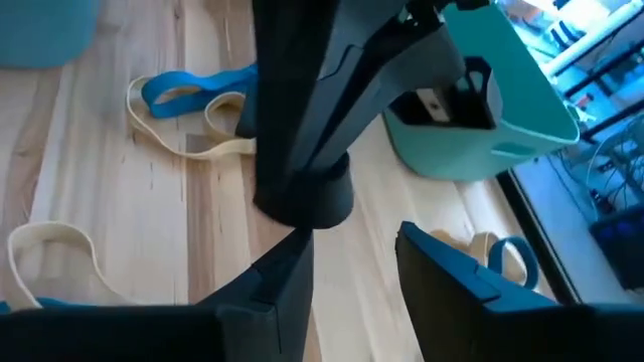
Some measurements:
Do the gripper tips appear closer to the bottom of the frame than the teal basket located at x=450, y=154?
yes
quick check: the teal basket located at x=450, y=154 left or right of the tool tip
right
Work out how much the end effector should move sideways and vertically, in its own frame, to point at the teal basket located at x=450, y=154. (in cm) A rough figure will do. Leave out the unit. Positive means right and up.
11, -4
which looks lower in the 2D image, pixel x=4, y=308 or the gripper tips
pixel x=4, y=308
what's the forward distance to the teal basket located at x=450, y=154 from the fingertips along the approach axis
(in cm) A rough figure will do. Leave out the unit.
23
